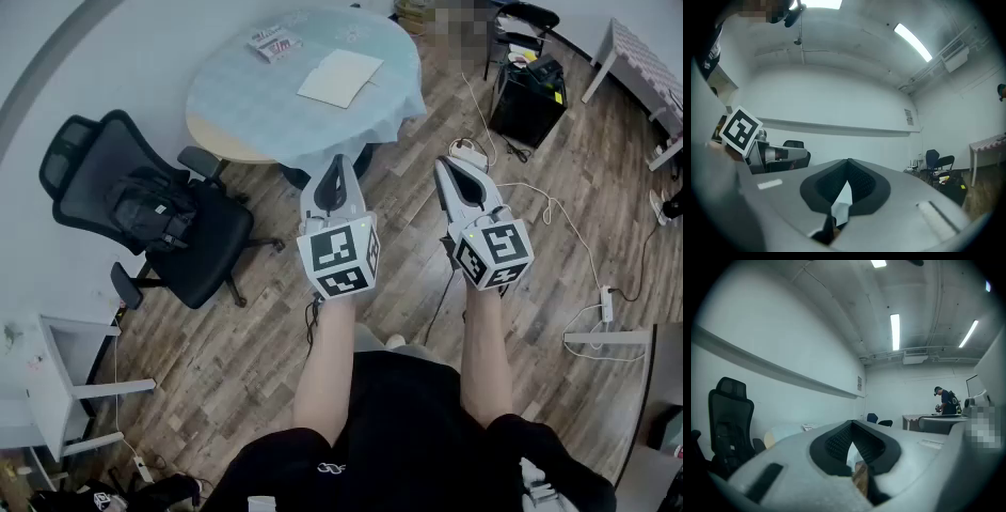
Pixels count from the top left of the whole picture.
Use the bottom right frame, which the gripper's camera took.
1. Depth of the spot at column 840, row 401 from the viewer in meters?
~2.10 metres
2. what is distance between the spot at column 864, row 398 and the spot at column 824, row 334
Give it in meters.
~2.98 metres
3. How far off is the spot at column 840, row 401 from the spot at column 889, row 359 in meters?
~2.90 metres
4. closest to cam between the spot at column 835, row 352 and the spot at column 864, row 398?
the spot at column 835, row 352
